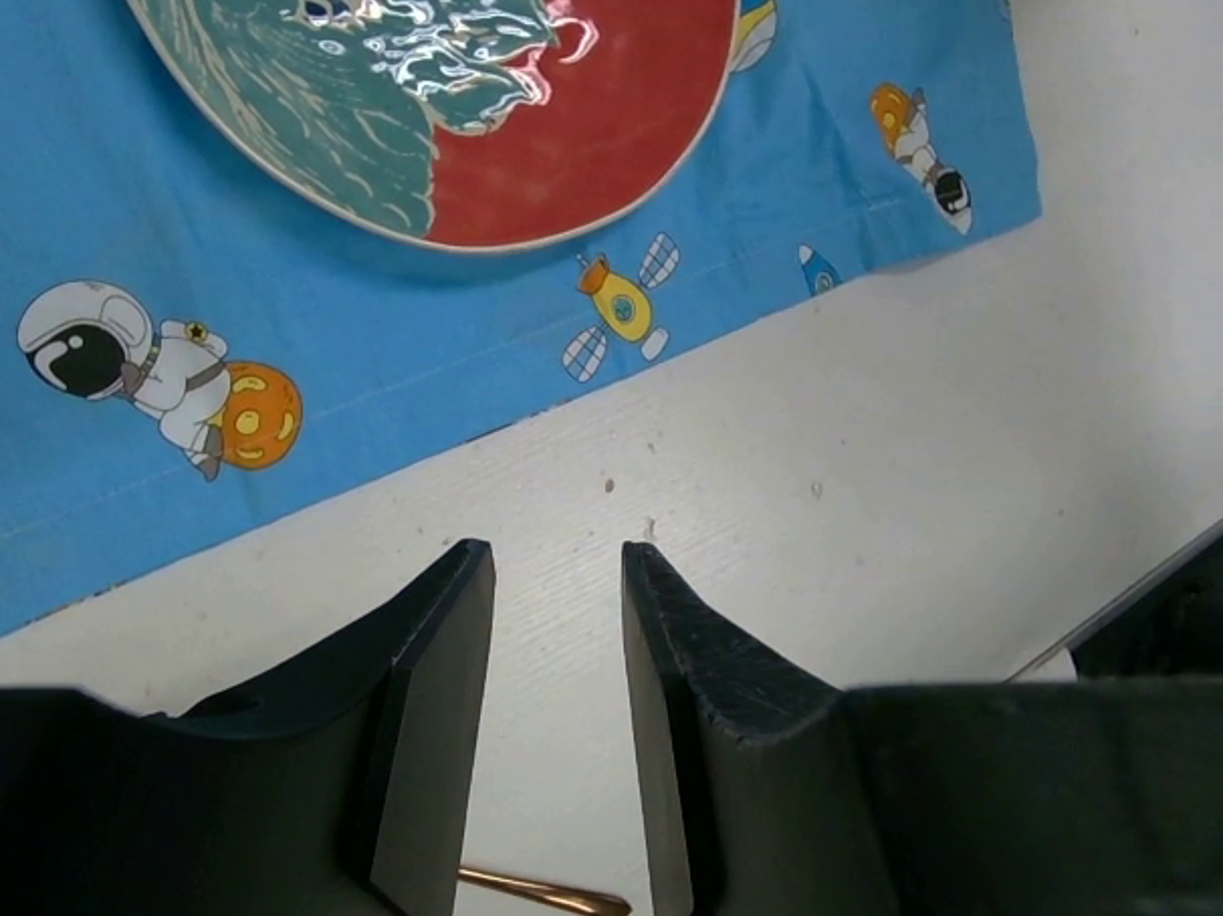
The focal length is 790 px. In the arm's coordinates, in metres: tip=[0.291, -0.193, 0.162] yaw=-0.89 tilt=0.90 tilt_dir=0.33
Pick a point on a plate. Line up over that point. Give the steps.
Plate: at (449, 111)
Spot straight below the gripper: (399, 492)
Gap right in the picture ≈ 0.017 m
Gap up in the picture ≈ 0.132 m
Picture right, in the arm's axes = (cos(yaw), sin(yaw)) = (cos(-0.89), sin(-0.89)) = (0.629, -0.777)
Picture up, in the arm's axes = (-sin(yaw), cos(yaw)) = (0.777, 0.629)
Move = gap right × picture right + gap up × picture up = 0.017 × (0.629, -0.777) + 0.132 × (0.777, 0.629) = (0.113, 0.070) m
New position = tip + move = (0.291, -0.193) + (0.113, 0.070) = (0.404, -0.123) m
Distance to move = √(0.113² + 0.070²) = 0.133 m
Already lined up (within 0.02 m)? 0.133 ≥ 0.02, so no
